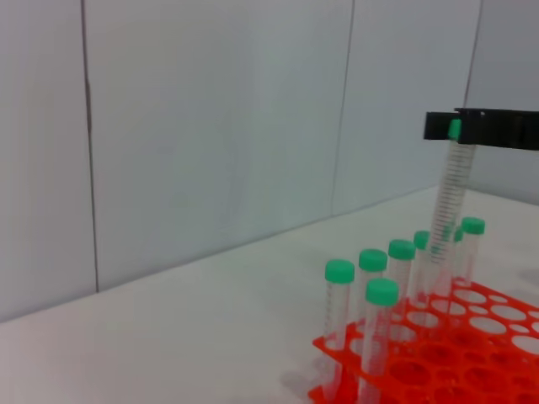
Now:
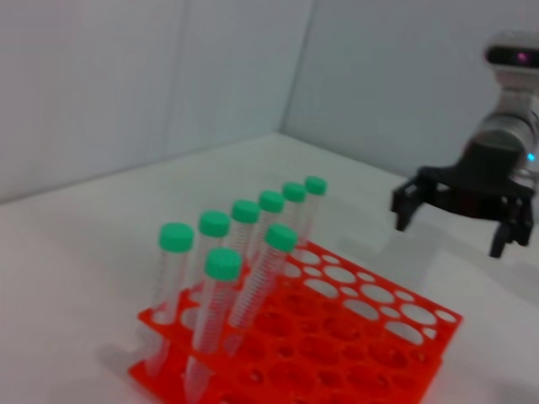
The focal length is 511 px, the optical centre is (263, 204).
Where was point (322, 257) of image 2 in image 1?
[488, 296]
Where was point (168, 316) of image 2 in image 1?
[339, 344]
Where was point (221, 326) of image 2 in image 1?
[386, 351]
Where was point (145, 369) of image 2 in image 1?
[322, 393]
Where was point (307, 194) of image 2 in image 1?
[464, 233]
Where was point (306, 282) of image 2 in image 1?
[471, 319]
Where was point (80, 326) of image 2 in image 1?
[266, 356]
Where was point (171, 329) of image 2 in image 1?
[341, 354]
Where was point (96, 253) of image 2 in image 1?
[274, 298]
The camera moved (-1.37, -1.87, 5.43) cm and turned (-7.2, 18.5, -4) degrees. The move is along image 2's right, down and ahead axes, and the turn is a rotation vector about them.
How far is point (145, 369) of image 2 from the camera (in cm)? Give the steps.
Match in image 1: (322, 393)
Lens distortion: small
Corrected for the turn = (322, 393) rotated by (7.2, -18.5, 4) degrees = (145, 323)
Disparity in y = 323 - 369 = -46 px
Pixels from centre = 323 - 204 = 119 px
Depth = (focal length · move down - pixels from centre · move ahead) / disparity = (511 · (-1.87) - 119 · 5.43) / (-46) = (-955.57 - 646.17) / (-46) = -1601.74 / (-46) = 34.8 cm
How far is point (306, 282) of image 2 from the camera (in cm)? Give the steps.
Match in image 1: (471, 319)
Lens distortion: small
Corrected for the turn = (471, 319) rotated by (7.2, -18.5, 4) degrees = (288, 254)
Disparity in y = 254 - 282 = -28 px
Pixels from centre = 254 - 204 = 50 px
Depth = (focal length · move down - pixels from centre · move ahead) / disparity = (511 · (-1.87) - 50 · 5.43) / (-28) = (-955.57 - 271.5) / (-28) = -1227.07 / (-28) = 43.8 cm
